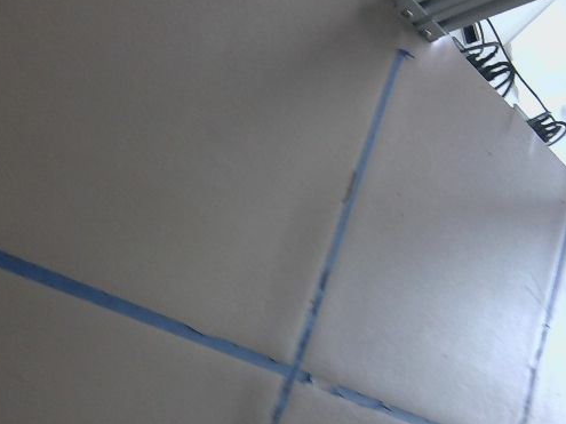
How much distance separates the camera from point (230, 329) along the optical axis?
1.354 ft

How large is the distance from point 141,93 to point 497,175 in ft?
1.502

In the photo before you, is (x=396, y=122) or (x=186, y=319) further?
(x=396, y=122)

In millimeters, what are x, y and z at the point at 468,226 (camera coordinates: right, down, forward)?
(210, 17, 615)

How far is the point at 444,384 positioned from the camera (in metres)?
0.577

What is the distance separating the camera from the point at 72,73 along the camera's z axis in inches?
13.64

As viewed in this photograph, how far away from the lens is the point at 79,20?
0.351 metres

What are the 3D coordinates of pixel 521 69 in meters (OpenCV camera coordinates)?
(0.386, -0.231, 0.886)

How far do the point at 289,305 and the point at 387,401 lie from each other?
15.9 centimetres

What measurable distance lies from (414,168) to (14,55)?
1.267ft

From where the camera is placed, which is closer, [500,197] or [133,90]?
[133,90]

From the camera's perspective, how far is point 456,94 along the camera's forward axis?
0.609 meters

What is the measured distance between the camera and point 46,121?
33.5 cm

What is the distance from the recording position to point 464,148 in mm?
615

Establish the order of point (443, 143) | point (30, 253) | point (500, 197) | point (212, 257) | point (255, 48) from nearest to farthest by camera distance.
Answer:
point (30, 253), point (212, 257), point (255, 48), point (443, 143), point (500, 197)

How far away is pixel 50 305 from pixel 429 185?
15.65 inches

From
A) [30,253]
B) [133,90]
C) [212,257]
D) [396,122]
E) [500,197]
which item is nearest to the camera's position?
[30,253]

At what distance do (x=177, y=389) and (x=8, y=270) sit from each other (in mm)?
146

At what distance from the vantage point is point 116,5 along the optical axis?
1.206ft

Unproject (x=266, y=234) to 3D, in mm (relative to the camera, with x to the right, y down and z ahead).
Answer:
(-13, 19, 438)

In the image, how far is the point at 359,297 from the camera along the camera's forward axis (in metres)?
0.502

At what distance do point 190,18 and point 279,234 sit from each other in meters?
0.183

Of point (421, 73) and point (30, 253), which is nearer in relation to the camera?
point (30, 253)
